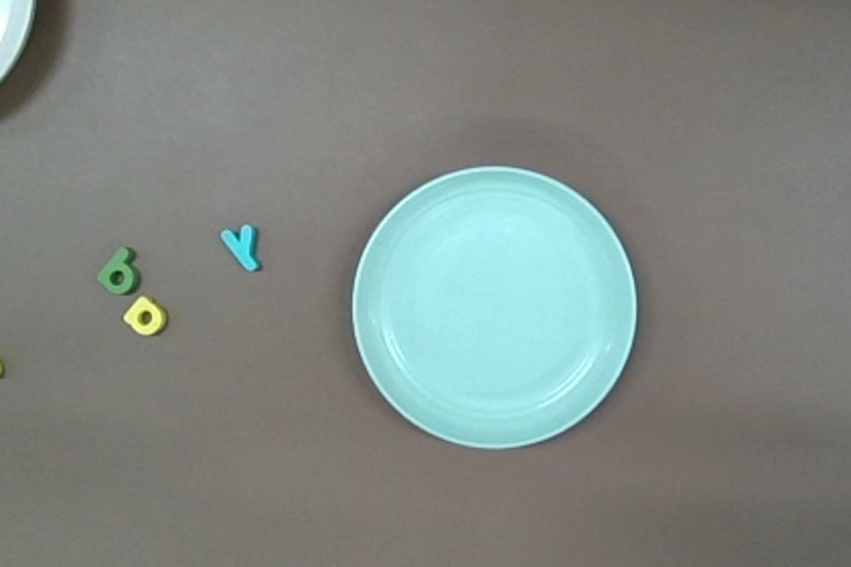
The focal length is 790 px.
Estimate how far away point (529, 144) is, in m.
0.562
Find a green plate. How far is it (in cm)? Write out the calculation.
Location: (495, 298)
Edges: (353, 307), (635, 307)
Span in pixels = 635 - 353 = 282 px
Physical span ~ 19.9 cm
Depth = focal length * physical span / span in pixels = 790 * 19.9 / 282 = 55.7 cm
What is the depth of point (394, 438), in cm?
59.1
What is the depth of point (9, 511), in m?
0.608
